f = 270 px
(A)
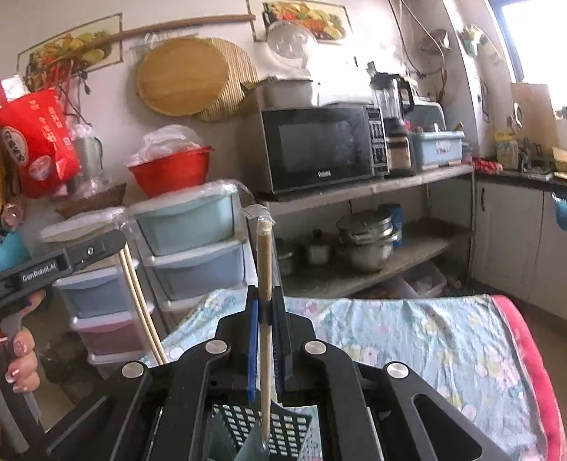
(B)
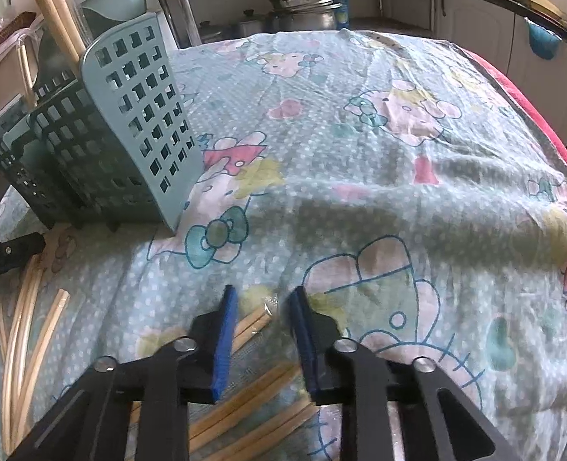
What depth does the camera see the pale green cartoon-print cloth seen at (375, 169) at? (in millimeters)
Approx. 161 mm

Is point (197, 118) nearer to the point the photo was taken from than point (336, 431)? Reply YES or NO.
NO

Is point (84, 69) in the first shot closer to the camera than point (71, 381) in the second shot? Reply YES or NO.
NO

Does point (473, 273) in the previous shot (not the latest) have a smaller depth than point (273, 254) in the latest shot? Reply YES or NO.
NO

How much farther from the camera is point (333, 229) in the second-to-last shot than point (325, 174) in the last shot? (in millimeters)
1090 mm

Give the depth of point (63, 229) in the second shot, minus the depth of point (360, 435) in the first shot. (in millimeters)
133 mm

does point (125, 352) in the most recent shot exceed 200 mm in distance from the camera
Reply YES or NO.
NO

